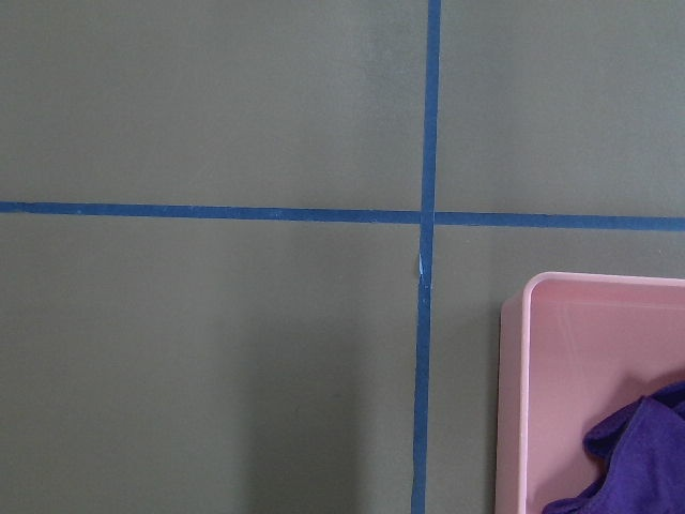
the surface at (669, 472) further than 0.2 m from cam yes
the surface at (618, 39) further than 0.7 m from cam no
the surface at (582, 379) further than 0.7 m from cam no
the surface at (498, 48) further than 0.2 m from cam yes
